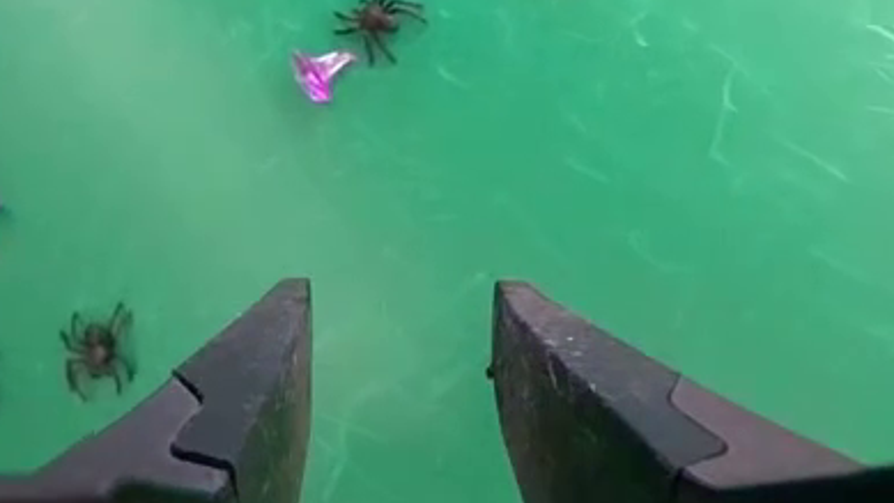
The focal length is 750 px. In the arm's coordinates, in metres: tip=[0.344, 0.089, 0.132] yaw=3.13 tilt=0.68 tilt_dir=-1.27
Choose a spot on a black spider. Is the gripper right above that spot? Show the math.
Black spider: pixel (368, 19)
Where the gripper would land: (487, 370)
Error right in the image: about -0.037 m
Error up in the image: about 0.130 m
Image right, in the arm's axes = (cos(yaw), sin(yaw)) = (cos(3.13), sin(3.13)) = (-1.000, 0.012)
Image up, in the arm's axes = (-sin(yaw), cos(yaw)) = (-0.012, -1.000)
Move = error right * image right + error up * image up = -0.037 * (-1.000, 0.012) + 0.130 * (-0.012, -1.000) = (0.035, -0.130) m
Goal = tip + move = (0.344, 0.089) + (0.035, -0.130) = (0.379, -0.041) m
Distance to move = sqrt(0.035^2 + (-0.130)^2) = 0.135 m
Lined up (within 0.02 m)? 0.135 >= 0.02, so no
